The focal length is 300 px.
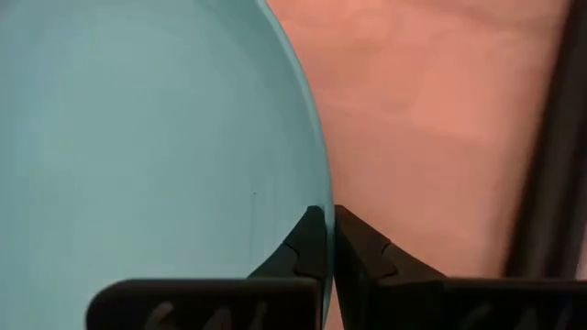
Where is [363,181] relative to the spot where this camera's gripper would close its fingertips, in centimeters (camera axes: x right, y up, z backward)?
(3.3, 0.8, -8.0)

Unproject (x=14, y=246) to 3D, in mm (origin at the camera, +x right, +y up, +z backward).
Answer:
(-148, -42, -156)

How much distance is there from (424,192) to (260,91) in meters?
0.12

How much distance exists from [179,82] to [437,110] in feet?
0.50

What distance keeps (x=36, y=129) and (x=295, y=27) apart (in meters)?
0.17

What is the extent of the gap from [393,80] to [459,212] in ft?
0.30

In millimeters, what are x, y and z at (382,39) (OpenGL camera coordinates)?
(60, 86, -201)

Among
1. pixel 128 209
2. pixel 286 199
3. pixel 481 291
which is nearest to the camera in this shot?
pixel 481 291

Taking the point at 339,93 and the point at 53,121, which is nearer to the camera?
the point at 53,121

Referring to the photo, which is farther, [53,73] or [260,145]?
[53,73]

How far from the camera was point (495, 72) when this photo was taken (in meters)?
0.19

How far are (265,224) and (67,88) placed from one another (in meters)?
0.12

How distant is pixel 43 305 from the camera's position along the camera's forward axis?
154 millimetres

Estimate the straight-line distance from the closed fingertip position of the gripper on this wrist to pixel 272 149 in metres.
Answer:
0.04

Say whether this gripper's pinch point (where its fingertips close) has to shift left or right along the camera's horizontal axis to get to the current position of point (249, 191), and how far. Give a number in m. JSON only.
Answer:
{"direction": "left", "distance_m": 0.031}

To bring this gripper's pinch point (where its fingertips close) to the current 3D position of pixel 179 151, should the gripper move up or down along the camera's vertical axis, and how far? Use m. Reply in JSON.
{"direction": "up", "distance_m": 0.025}

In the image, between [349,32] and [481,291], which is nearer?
[481,291]

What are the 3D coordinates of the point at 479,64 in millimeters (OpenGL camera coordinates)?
(118, 65, -189)

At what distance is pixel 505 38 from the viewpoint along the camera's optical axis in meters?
0.19

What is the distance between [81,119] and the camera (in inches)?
5.83

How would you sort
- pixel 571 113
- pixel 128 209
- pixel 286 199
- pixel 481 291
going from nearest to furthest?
pixel 481 291 < pixel 286 199 < pixel 128 209 < pixel 571 113

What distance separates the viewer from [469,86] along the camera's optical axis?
18.8 centimetres

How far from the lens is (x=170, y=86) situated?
136mm

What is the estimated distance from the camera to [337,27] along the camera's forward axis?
0.679 ft

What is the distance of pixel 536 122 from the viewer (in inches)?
7.07

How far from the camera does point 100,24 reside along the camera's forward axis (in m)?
0.14

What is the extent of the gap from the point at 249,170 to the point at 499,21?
0.624 feet
